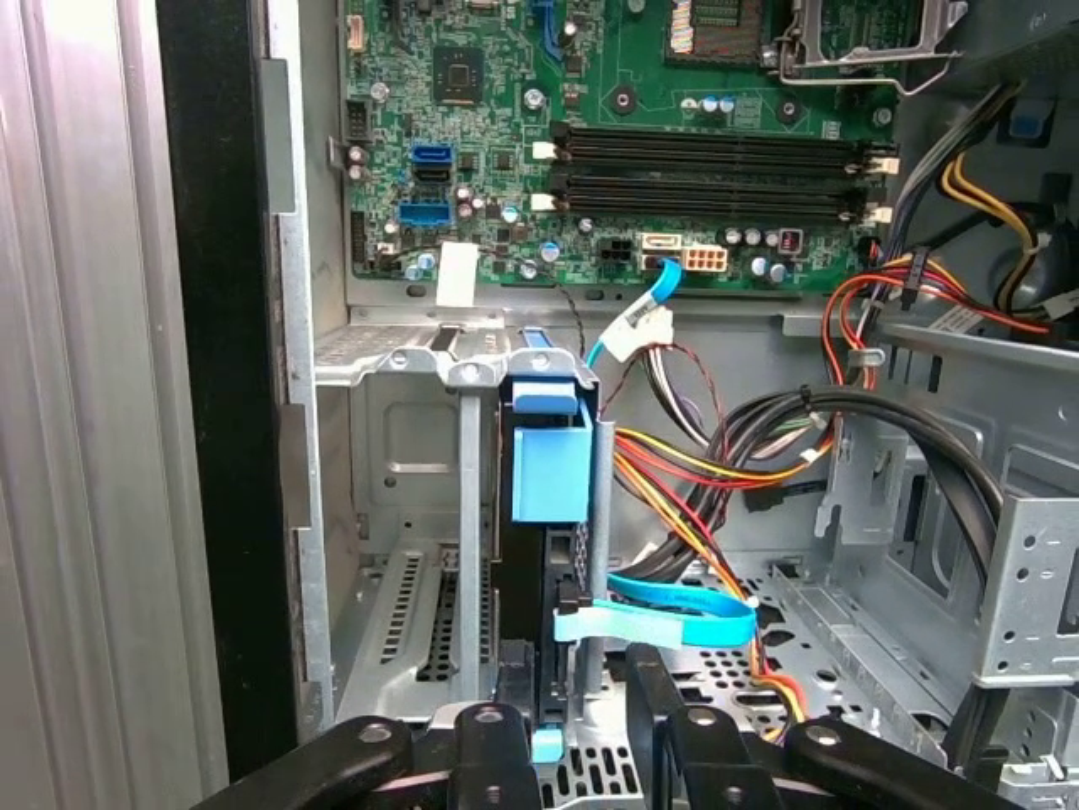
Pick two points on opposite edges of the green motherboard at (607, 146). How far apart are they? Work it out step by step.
True size ≈ 23.7 cm
Edges: (346, 146), (891, 146)
Size in the image = 891 - 346 = 545 px
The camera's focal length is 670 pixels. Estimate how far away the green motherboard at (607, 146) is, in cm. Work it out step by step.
Depth = focal length × true size / size in the image = 670 × 23.7 / 545 = 29.1 cm
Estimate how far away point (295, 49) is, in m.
0.143
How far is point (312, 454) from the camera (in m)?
0.164
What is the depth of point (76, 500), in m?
0.336
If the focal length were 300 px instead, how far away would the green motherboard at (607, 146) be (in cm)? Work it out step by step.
Depth = focal length × true size / size in the image = 300 × 23.7 / 545 = 13.0 cm
